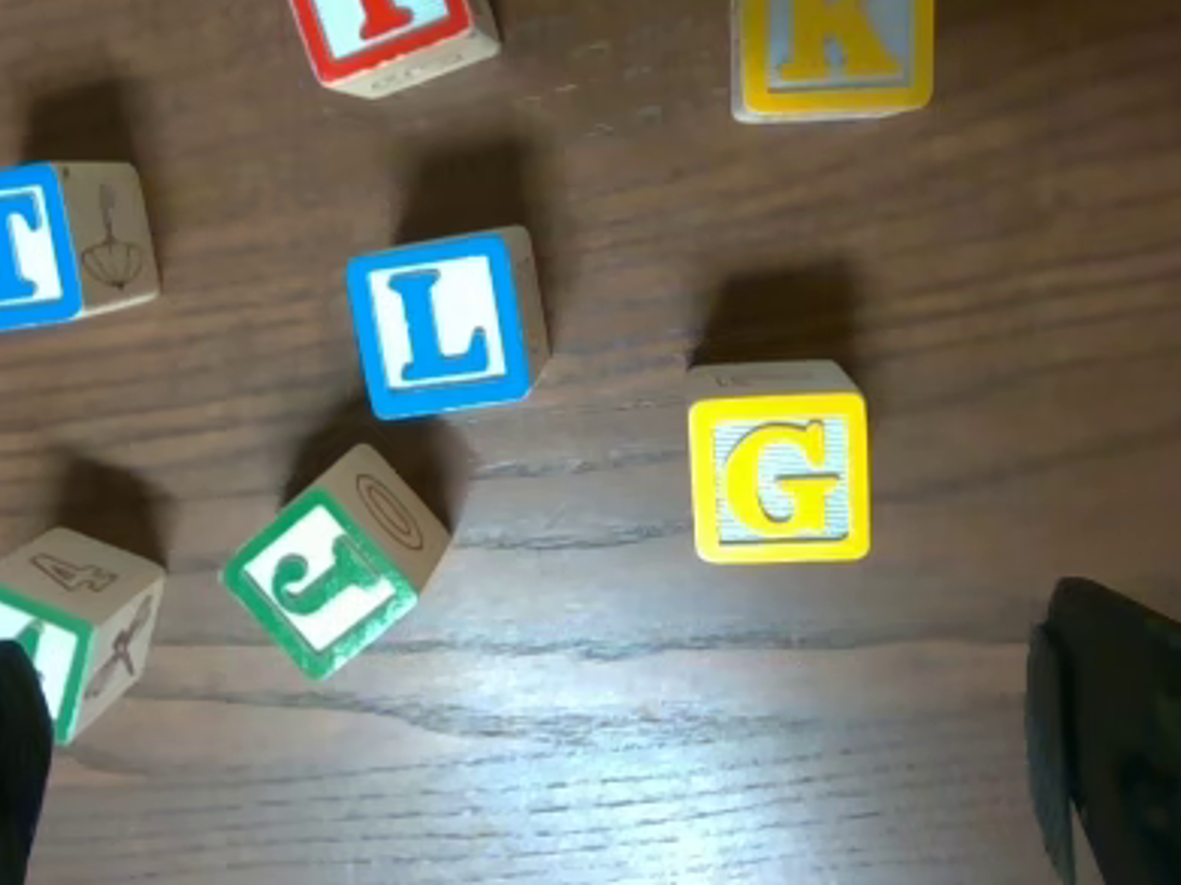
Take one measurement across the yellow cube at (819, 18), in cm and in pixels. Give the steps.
Actual size ~ 3.1 cm
Edges: (732, 18), (931, 18)
Size in pixels = 931 - 732 = 199 px
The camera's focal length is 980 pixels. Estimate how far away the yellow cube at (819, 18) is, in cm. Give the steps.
Distance from the camera = focal length * actual size / size in pixels = 980 * 3.1 / 199 = 15.3 cm
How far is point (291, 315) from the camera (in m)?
0.213
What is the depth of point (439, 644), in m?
0.220
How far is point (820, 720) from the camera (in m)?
0.208
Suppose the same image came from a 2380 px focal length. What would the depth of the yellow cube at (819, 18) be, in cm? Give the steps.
Distance from the camera = focal length * actual size / size in pixels = 2380 * 3.1 / 199 = 37.1 cm
